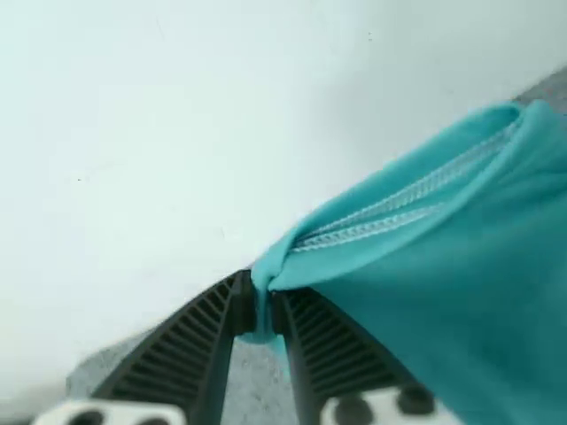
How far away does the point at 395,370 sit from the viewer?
0.283ft

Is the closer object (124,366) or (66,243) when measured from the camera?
(124,366)

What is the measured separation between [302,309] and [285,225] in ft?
0.92

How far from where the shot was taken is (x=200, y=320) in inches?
4.17

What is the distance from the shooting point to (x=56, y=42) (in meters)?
0.24

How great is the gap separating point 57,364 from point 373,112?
0.49m

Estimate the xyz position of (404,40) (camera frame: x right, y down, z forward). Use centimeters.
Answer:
(9.0, -12.7, 29.4)

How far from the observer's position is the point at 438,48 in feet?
1.00

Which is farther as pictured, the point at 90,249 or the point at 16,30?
the point at 90,249

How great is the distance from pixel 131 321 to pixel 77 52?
313 millimetres

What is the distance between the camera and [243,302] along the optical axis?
0.390ft

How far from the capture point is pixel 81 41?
0.24 metres

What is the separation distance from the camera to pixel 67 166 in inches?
11.96

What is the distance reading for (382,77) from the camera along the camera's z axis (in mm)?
312

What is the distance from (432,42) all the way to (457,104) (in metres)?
0.07

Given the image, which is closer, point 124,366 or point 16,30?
point 124,366

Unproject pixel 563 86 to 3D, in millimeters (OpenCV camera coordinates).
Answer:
(216, -97, 305)

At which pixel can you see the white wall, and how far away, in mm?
[177,106], 289 mm
